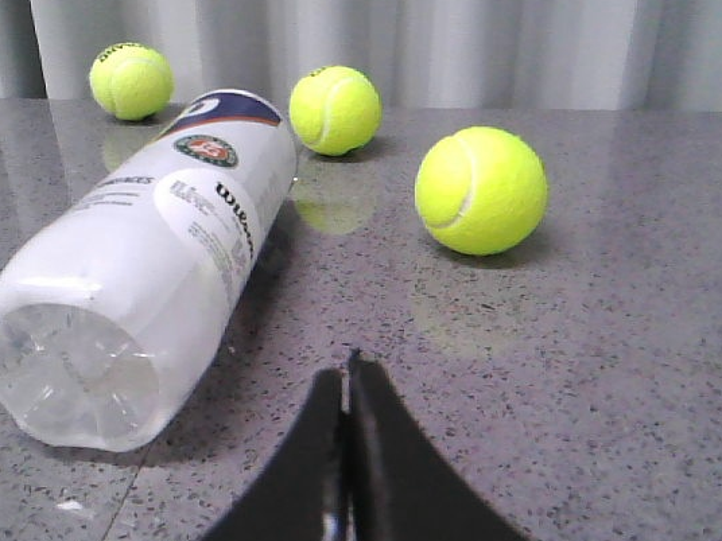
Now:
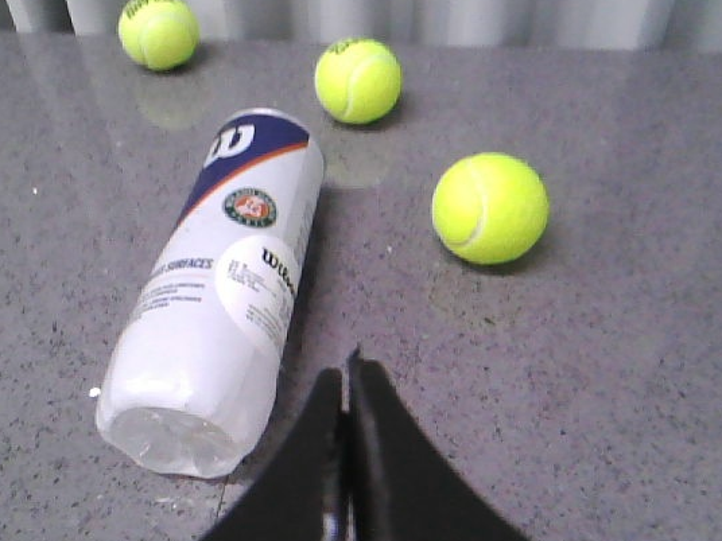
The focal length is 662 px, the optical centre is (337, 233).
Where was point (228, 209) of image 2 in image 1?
[180, 146]
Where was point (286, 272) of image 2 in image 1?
[243, 216]
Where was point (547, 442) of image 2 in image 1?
[574, 418]
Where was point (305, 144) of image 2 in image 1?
[275, 124]
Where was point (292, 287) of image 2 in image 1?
[251, 239]
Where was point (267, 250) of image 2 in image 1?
[222, 186]
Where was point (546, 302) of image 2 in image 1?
[554, 289]
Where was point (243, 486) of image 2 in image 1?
[165, 469]
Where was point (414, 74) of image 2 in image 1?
[393, 126]
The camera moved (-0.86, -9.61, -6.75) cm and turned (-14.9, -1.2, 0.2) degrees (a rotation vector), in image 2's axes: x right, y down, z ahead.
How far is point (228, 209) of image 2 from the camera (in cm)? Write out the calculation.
Match in image 1: (180, 146)
Lens distortion: small
Corrected for the turn = (180, 146) rotated by (14.9, 1.2, -0.2) degrees = (183, -38)
Disparity in y = -38 - 209 = -247 px
Pixels from centre = -38 - 233 = -271 px
Depth = (focal length * move down - pixels from centre * move ahead) / disparity = (662 * (-9.61) - (-271) * (-6.75)) / (-247) = (-6361.82 - 1829.25) / (-247) = -8191.07 / (-247) = 33.2 cm
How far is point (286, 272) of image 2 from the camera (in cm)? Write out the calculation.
Match in image 1: (243, 216)
Lens distortion: small
Corrected for the turn = (243, 216) rotated by (14.9, 1.2, -0.2) degrees = (253, 39)
Disparity in y = 39 - 272 = -233 px
Pixels from centre = 39 - 233 = -194 px
Depth = (focal length * move down - pixels from centre * move ahead) / disparity = (662 * (-9.61) - (-194) * (-6.75)) / (-233) = (-6361.82 - 1309.5) / (-233) = -7671.32 / (-233) = 32.9 cm
